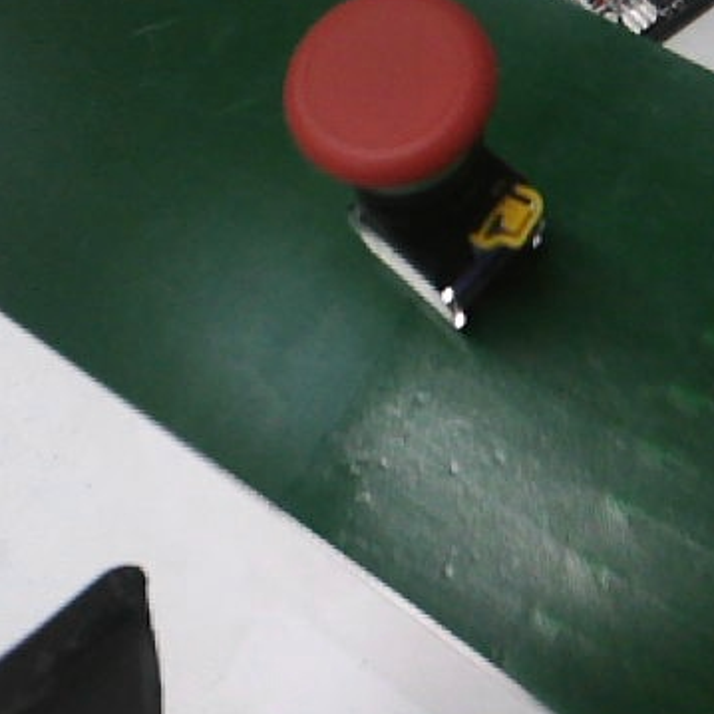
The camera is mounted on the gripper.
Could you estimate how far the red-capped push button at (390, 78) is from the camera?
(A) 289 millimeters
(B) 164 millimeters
B

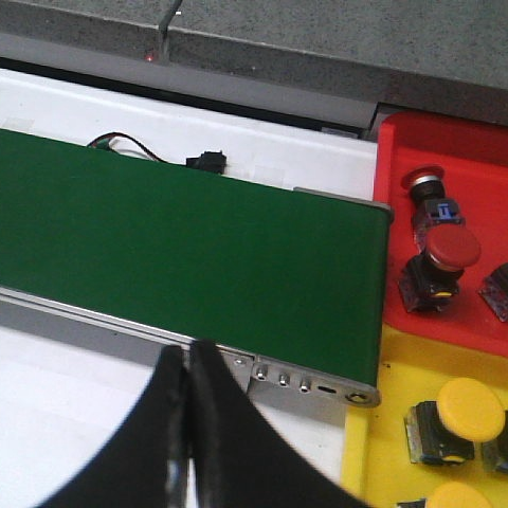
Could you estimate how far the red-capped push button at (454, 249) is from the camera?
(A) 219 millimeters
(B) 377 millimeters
B

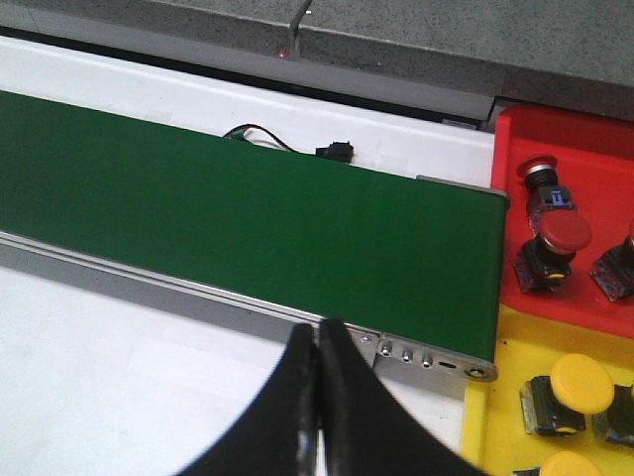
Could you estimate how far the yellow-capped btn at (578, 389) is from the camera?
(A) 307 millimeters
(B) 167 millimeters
A

